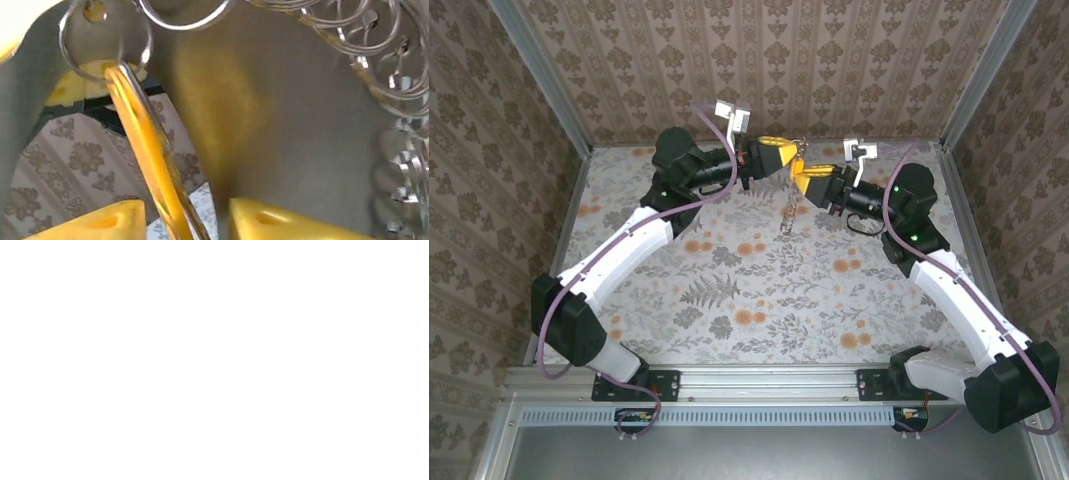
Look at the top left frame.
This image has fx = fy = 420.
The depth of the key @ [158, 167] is 7 cm.
